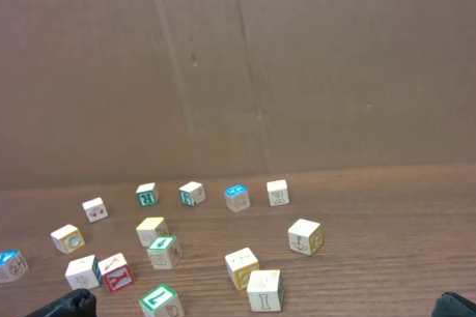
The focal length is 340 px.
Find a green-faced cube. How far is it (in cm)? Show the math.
Pixel: (164, 250)
Edge pixels: (158, 236), (170, 268)
Size in pixels = sqrt((170 - 158)**2 + (268 - 236)**2) = 34 px
Actual size ~ 4.4 cm
Depth = focal length * actual size / size in pixels = 340 * 4.4 / 34 = 44.0 cm
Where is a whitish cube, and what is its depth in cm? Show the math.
Pixel: (304, 232)
Edge pixels: (289, 231), (322, 242)
Size in pixels = sqrt((322 - 289)**2 + (242 - 231)**2) = 35 px
Actual size ~ 4.4 cm
Depth = focal length * actual size / size in pixels = 340 * 4.4 / 35 = 42.7 cm
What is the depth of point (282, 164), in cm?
65.0
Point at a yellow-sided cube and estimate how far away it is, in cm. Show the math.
Pixel: (242, 262)
Edge pixels: (229, 275), (257, 261)
Size in pixels = sqrt((257 - 229)**2 + (275 - 261)**2) = 31 px
Actual size ~ 3.3 cm
Depth = focal length * actual size / size in pixels = 340 * 3.3 / 31 = 36.2 cm
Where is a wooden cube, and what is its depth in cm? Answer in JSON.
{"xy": [162, 307], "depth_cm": 32.8}
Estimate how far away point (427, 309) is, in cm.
31.0
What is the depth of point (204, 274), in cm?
40.8
